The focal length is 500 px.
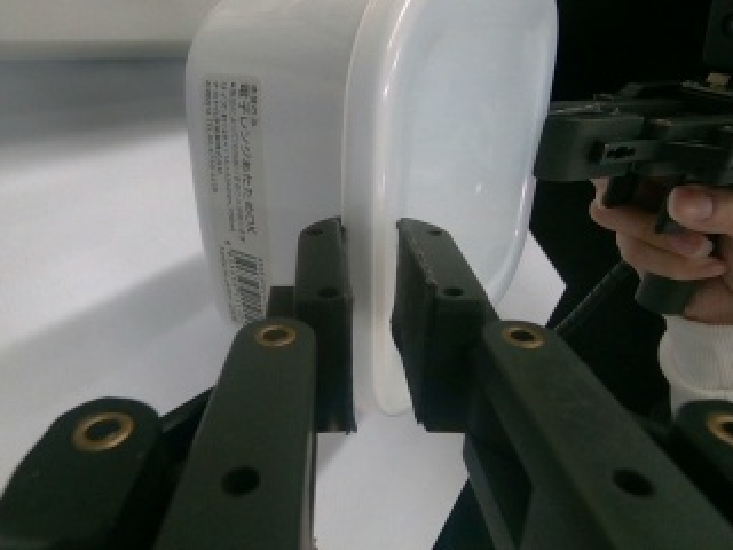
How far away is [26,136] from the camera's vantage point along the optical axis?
0.673ft

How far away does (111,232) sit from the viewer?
215 millimetres

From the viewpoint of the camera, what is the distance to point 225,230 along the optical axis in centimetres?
16.2

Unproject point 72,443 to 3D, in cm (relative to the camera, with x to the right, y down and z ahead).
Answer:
(-3.4, 1.9, 5.5)

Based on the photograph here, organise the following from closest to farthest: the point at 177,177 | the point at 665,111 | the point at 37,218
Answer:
the point at 37,218 → the point at 665,111 → the point at 177,177

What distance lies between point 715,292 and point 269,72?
0.25m

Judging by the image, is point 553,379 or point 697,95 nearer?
point 553,379

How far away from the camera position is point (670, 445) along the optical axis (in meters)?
0.06

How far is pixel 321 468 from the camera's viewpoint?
0.24 meters

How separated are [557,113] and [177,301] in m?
0.18

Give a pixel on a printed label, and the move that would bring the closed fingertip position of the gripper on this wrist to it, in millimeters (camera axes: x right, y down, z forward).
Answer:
[232, 207], offset (-42, -17, 51)

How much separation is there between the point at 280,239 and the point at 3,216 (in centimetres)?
12.0

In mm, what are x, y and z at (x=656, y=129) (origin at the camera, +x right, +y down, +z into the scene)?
(107, -54, 190)

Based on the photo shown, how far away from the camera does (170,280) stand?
226 mm

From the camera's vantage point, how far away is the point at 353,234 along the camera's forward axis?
0.12 metres

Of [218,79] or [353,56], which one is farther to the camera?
[218,79]

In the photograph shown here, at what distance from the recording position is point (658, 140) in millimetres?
190

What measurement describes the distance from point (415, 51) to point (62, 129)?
185mm
